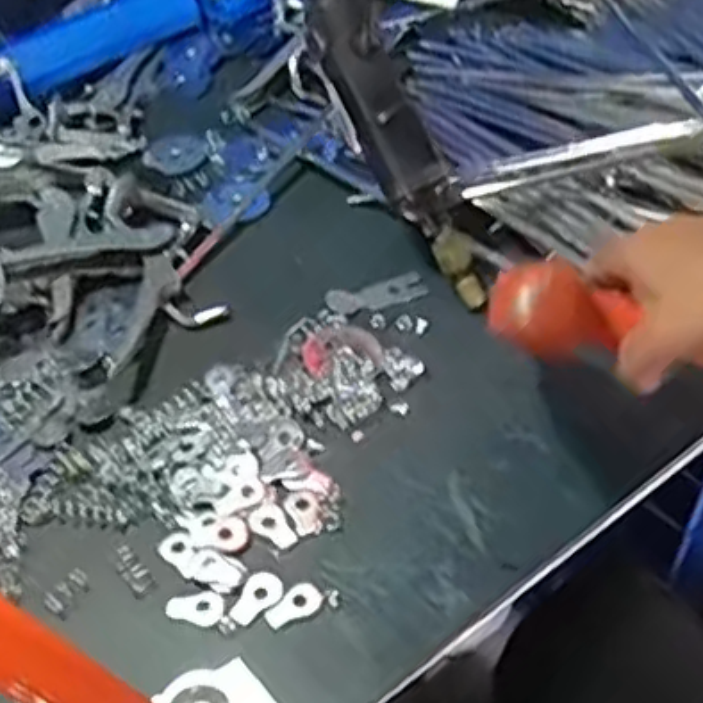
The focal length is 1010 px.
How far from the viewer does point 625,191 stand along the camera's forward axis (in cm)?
63.0

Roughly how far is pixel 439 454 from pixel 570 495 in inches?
2.87

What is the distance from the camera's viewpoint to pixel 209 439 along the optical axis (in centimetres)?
55.6

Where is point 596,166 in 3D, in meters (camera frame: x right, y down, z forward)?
(0.155, -0.117, 0.637)

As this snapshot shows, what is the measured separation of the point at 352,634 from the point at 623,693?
6.52 inches

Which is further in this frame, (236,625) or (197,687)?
(236,625)

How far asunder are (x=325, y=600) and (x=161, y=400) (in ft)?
0.538

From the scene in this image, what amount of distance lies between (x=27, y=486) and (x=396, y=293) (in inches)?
9.80

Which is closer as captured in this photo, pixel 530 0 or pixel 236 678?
pixel 236 678

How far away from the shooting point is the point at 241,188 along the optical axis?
0.720 meters

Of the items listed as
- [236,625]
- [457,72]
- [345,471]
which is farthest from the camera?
[457,72]

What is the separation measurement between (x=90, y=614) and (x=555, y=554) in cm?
23.4

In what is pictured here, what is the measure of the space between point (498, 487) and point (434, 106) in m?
0.316

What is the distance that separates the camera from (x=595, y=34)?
30.18 inches

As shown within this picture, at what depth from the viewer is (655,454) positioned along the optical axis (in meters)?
0.549

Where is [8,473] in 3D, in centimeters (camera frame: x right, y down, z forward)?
(-18.5, 6.6, 54.4)

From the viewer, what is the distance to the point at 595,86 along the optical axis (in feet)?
2.262

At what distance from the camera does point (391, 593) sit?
491 mm

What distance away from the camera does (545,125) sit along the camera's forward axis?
678 millimetres

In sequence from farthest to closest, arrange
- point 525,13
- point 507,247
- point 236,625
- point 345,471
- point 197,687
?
point 525,13
point 507,247
point 345,471
point 236,625
point 197,687

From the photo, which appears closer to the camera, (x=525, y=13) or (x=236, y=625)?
(x=236, y=625)

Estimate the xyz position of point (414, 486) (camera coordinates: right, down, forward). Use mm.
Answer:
(34, 72, 536)

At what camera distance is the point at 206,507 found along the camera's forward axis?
0.527 metres
